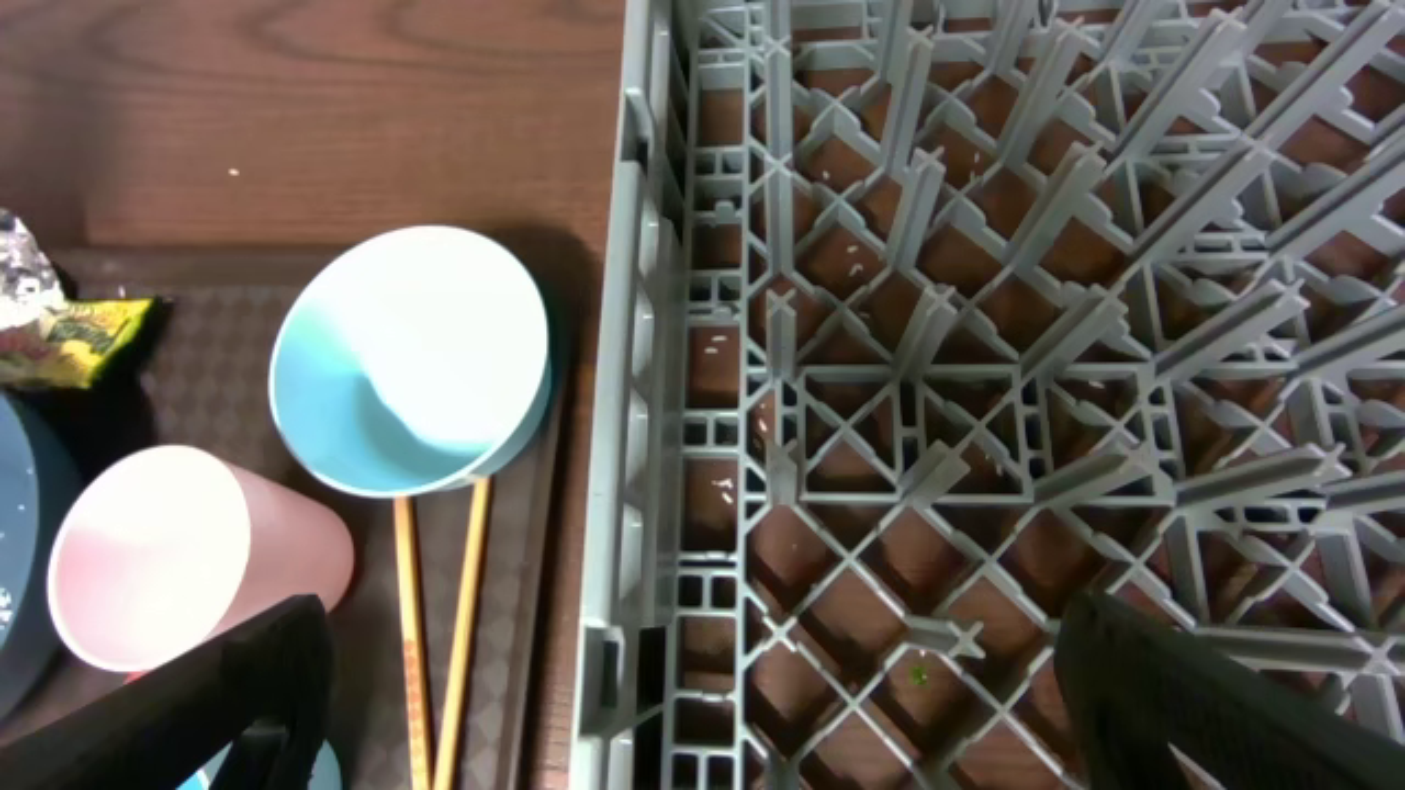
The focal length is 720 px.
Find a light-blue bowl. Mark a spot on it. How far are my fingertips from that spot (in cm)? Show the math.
Where the fingertips would meet: at (694, 653), depth ≈ 9.5 cm
Light-blue bowl: at (411, 358), depth ≈ 33.8 cm
Forward = object depth - fingertip depth = 33.8 - 9.5 = 24.3 cm
Right of the fingertips ≈ -13.5 cm
Down from the fingertips ≈ -5.0 cm
Straight-line distance = √(forward² + right² + down²) = √(24.3² + (-13.5)² + (-5.0)²) = 28.2 cm
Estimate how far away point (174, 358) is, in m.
0.369
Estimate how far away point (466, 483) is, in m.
0.302
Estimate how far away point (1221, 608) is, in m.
0.268
